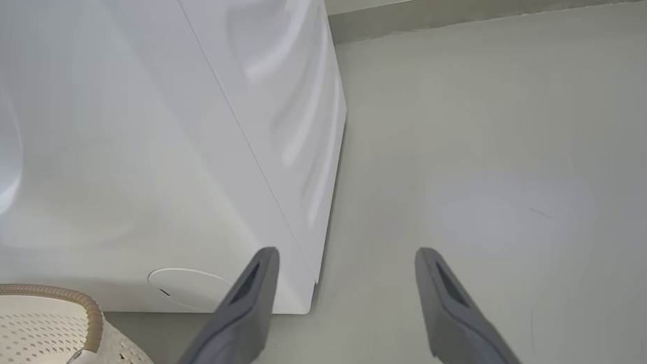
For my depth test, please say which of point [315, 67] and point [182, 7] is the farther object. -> point [315, 67]
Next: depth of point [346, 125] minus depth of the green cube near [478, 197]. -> I'd need a view that shows the green cube, and this one doesn't.
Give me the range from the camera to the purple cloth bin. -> I don't see a purple cloth bin.
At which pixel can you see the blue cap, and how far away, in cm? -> I don't see any blue cap in this image.
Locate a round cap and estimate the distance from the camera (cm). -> [187, 280], 35 centimeters
